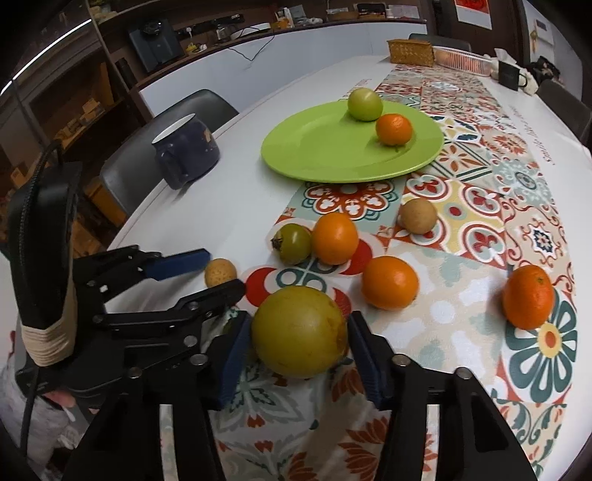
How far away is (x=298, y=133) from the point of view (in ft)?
0.92

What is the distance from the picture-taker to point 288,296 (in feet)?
0.36

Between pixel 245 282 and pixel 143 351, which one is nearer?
pixel 143 351

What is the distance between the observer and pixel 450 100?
11.44 inches

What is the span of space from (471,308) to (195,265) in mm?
211

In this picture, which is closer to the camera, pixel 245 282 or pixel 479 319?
pixel 479 319

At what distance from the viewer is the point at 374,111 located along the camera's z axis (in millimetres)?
245

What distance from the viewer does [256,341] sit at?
0.11 metres

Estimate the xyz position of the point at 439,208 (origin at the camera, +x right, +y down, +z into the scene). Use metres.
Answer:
(0.118, -0.040, 0.165)

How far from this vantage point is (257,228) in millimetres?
206

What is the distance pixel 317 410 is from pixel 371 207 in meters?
0.16

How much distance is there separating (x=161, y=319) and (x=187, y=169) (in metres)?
0.26

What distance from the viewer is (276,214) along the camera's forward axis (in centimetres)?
21.0

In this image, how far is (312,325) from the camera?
100 mm

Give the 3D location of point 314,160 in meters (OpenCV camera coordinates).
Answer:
(0.016, -0.103, 0.234)

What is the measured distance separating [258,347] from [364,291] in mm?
66

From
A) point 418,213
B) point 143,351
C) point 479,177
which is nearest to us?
point 143,351

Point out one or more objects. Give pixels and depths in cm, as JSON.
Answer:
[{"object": "large yellow-green fruit", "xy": [300, 331], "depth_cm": 9.8}, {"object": "orange", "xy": [393, 128], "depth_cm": 19.5}, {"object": "dark blue mug", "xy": [187, 152], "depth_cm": 26.6}, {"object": "green apple", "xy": [365, 104], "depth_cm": 24.1}, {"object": "green plate", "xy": [318, 155], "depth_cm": 24.1}, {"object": "small tan fruit", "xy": [220, 272], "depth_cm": 15.9}]
